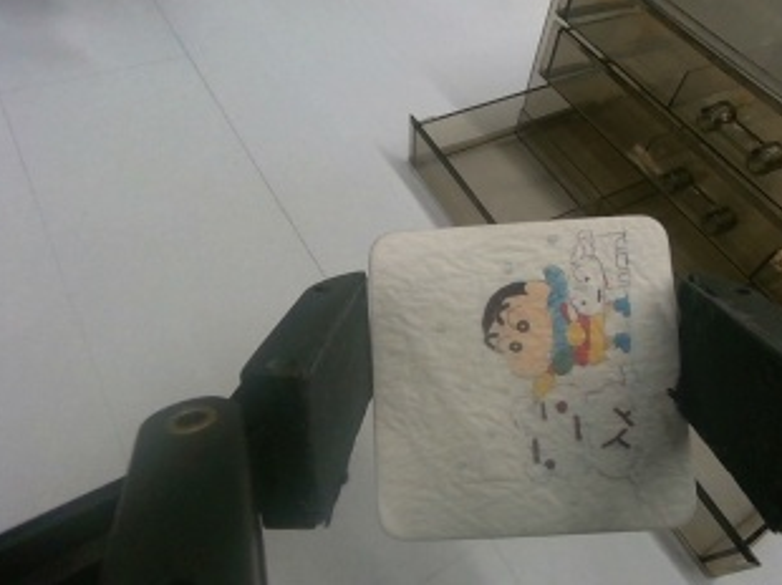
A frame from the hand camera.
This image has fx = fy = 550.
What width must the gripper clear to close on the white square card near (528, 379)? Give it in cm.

4.9 cm

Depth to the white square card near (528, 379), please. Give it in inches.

3.4 in

